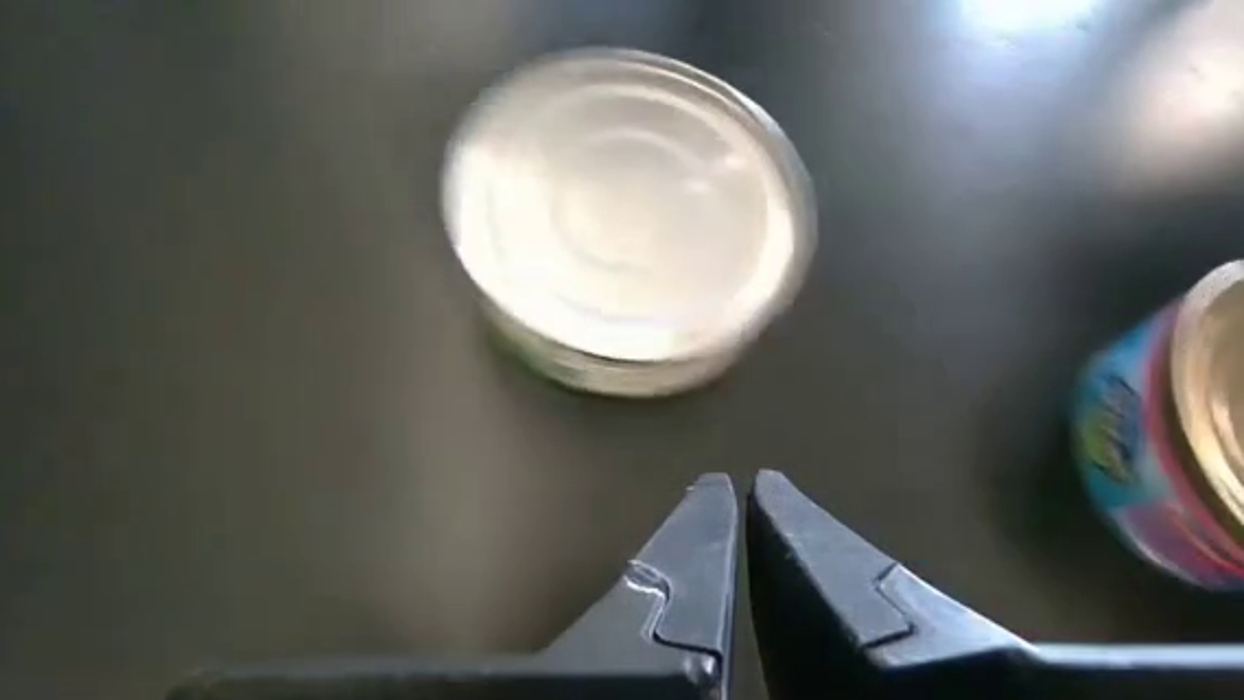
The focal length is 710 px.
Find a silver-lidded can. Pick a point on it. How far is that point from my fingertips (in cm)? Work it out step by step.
Where the fingertips would meet: pixel (759, 516), depth ≈ 10.9 cm
Silver-lidded can: pixel (628, 195), depth ≈ 17.0 cm
Ahead = object depth − fingertip depth = 17.0 − 10.9 = 6.1 cm
Right of the fingertips ≈ -2.5 cm
Down from the fingertips ≈ -6.6 cm
Distance = √(ahead² + right² + down²) = √(6.1² + (-2.5)² + (-6.6)²) = 9.3 cm
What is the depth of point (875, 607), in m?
0.07
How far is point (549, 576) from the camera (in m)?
0.17
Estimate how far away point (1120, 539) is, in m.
0.20
